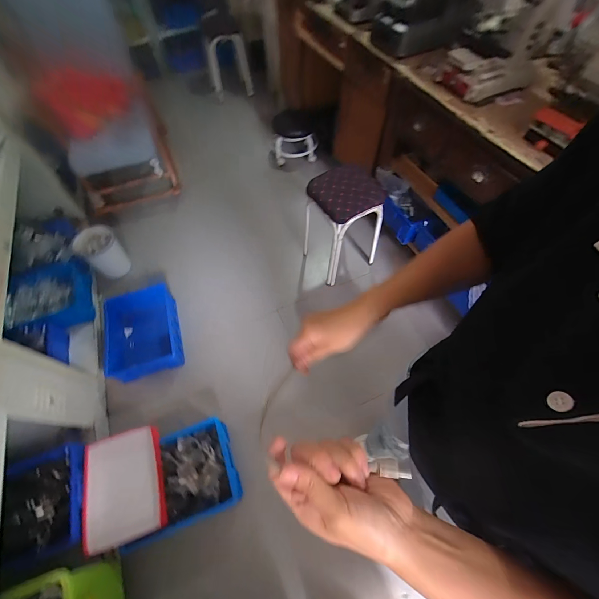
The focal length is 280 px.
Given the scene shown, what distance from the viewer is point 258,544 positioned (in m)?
1.02

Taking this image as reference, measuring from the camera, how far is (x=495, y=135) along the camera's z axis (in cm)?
93.0

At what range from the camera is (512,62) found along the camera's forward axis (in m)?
0.99

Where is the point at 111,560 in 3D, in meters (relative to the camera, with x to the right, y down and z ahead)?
(-0.599, 0.832, 0.866)

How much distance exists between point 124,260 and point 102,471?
1.06 metres

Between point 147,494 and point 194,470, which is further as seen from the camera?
point 194,470

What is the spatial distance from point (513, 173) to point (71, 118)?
6.682 feet

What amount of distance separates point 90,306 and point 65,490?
850 mm

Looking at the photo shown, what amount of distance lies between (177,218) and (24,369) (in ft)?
4.06

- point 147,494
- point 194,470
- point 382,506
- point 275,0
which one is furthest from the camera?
point 275,0

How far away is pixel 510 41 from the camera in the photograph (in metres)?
0.94

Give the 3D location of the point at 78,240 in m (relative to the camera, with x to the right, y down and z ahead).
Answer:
(-1.104, -0.293, 1.404)

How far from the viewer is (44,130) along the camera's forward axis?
1505 millimetres

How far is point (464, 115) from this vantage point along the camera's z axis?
0.98m

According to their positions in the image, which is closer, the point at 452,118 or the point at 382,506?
the point at 382,506

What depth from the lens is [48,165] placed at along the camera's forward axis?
5.218 ft

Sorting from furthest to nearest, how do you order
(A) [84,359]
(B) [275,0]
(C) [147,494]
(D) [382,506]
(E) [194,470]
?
(B) [275,0] > (A) [84,359] > (E) [194,470] > (C) [147,494] > (D) [382,506]

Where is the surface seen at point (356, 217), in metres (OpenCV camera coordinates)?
(0.240, -0.346, 1.222)

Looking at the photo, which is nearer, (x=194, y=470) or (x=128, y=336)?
(x=194, y=470)

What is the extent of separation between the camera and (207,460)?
3.592 ft

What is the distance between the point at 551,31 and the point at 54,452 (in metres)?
2.41

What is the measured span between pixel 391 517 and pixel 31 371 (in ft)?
3.91

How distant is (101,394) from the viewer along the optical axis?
1.22 m
